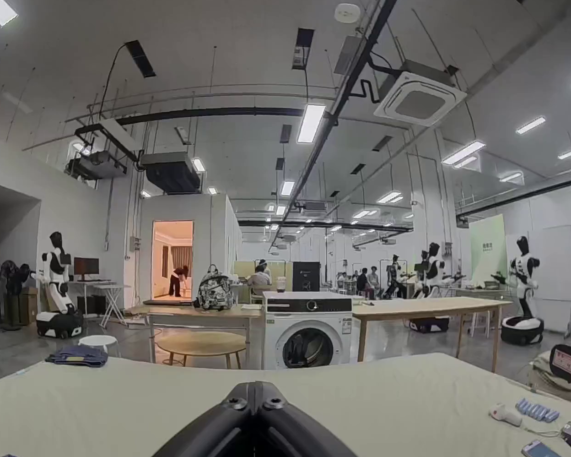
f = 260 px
the point at (379, 149) camera distance (metres): 8.57
the point at (370, 124) camera distance (metres): 7.23
the point at (261, 286) camera distance (metres): 6.30
the point at (297, 377) camera distance (metres): 0.98
the point at (347, 51) camera distance (metres): 4.52
the point at (82, 184) camera distance (metres): 4.87
depth to the point at (413, 106) (metres): 3.29
the point at (413, 106) ↔ the point at (347, 51) distance (metres): 2.26
